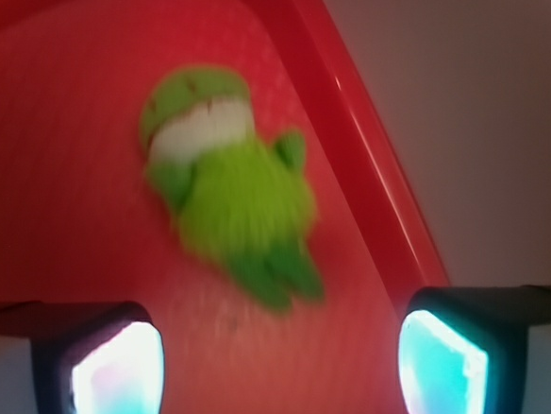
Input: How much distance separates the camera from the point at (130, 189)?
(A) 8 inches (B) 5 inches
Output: (B)
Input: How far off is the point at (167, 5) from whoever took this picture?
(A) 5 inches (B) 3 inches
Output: (A)
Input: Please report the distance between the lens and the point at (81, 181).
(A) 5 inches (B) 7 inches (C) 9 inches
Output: (A)
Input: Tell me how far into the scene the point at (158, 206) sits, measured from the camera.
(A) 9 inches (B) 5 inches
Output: (B)
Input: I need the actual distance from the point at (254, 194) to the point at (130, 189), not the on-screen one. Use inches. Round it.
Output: 2 inches
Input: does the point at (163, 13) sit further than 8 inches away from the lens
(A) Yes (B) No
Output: (B)
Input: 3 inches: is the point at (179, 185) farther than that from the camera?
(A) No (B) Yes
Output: (B)
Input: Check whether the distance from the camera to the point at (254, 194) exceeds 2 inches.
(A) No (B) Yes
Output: (B)
